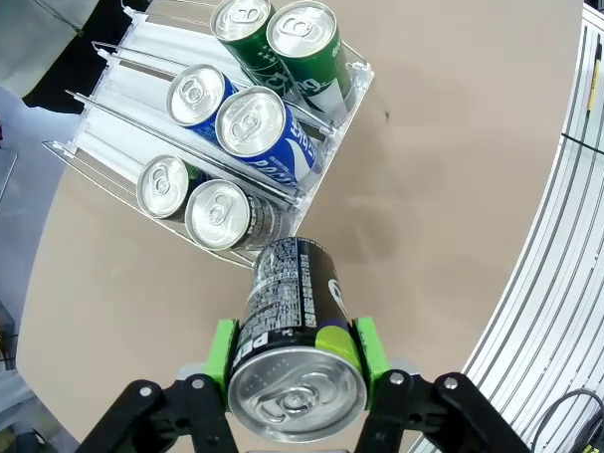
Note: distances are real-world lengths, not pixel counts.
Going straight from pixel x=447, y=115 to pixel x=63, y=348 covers 61.0 centimetres.
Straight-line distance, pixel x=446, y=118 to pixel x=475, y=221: 11.0 centimetres.
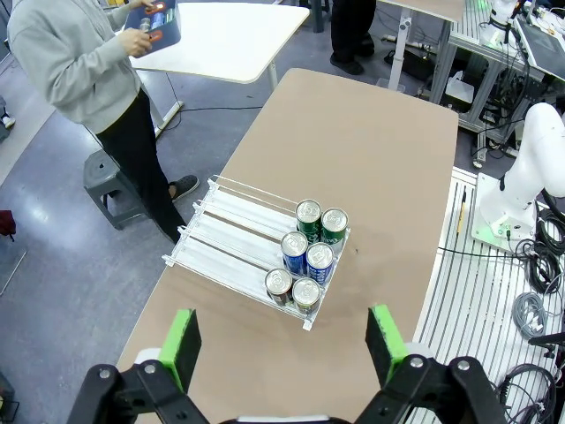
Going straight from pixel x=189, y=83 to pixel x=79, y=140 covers 108.8 centimetres.
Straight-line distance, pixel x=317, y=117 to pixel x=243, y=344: 65.4 centimetres.
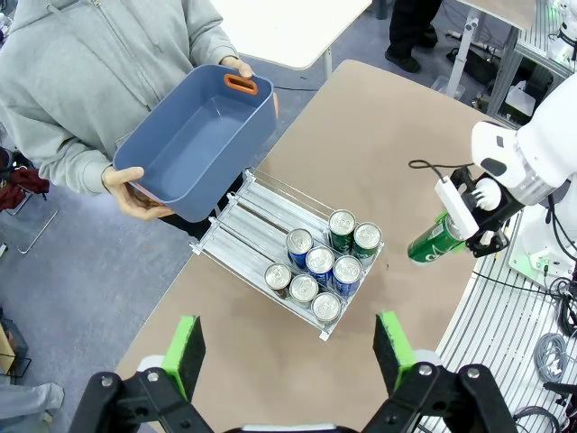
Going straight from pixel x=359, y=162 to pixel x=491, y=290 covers 51.0 centimetres.
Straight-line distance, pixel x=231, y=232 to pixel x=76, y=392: 167.4 centimetres.
